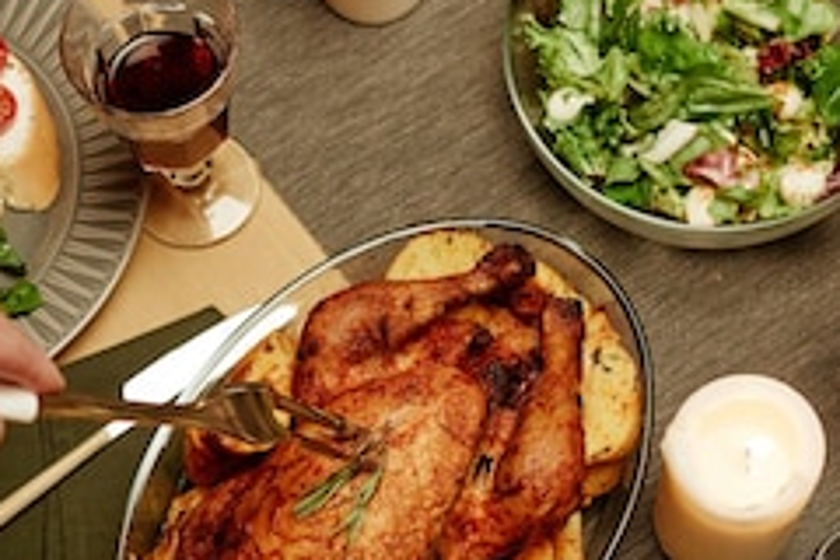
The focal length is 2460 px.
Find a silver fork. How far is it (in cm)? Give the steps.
Pixel: (222, 414)
Edge pixels: (40, 400), (362, 435)
Apparent span = sqrt((362 - 40)^2 + (435 - 400)^2) = 324 px
Real span ≈ 14.8 cm
Depth = focal length * real span / apparent span = 2460 * 14.8 / 324 = 112.4 cm
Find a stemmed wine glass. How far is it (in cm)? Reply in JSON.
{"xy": [166, 92], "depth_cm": 122.5}
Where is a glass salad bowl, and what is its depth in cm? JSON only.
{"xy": [715, 50], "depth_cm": 126.9}
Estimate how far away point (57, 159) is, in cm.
126.6
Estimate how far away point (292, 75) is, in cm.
130.9
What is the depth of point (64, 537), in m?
1.194
